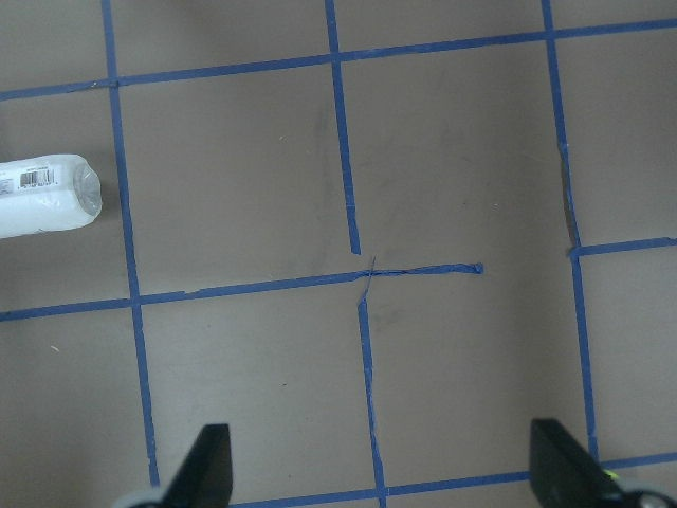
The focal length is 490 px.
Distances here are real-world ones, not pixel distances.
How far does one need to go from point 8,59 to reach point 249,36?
0.866 feet

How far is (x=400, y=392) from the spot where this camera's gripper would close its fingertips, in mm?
398

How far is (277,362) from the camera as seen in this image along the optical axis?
0.542 m

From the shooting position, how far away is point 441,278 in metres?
0.541

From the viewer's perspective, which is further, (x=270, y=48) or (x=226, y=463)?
(x=270, y=48)

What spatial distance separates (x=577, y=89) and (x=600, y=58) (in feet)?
0.139

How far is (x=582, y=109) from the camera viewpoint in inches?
21.21

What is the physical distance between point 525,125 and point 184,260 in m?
0.402

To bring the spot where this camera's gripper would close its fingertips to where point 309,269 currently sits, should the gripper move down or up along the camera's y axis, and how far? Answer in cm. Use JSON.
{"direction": "up", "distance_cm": 4.3}

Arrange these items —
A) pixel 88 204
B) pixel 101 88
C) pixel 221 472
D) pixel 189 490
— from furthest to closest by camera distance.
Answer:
pixel 101 88 → pixel 88 204 → pixel 221 472 → pixel 189 490

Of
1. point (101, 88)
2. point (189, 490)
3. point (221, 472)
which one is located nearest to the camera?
point (189, 490)

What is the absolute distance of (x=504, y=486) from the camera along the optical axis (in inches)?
21.50

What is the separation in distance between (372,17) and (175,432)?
19.88 inches

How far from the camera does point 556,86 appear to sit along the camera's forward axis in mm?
538

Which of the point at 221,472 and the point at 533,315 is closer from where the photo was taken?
the point at 221,472

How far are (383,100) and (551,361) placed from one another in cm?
34.3

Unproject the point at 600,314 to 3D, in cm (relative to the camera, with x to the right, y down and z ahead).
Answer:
(28.8, 6.6, 54.3)

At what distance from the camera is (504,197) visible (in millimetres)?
540

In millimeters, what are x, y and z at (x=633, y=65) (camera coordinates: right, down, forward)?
(323, -210, 538)

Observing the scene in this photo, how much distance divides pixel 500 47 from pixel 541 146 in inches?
4.62

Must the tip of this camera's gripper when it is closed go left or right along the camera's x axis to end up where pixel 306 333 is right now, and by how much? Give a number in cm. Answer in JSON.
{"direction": "left", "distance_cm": 4.9}

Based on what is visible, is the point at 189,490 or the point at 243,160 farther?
the point at 243,160

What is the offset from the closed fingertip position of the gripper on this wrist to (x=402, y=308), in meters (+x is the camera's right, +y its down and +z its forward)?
(0.057, 0.001, 0.381)

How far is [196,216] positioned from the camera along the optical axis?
1.768ft

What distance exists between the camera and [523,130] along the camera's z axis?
1.768ft

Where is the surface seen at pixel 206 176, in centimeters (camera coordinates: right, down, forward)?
(-14.6, -8.7, 53.8)

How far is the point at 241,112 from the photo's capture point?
53.7 centimetres
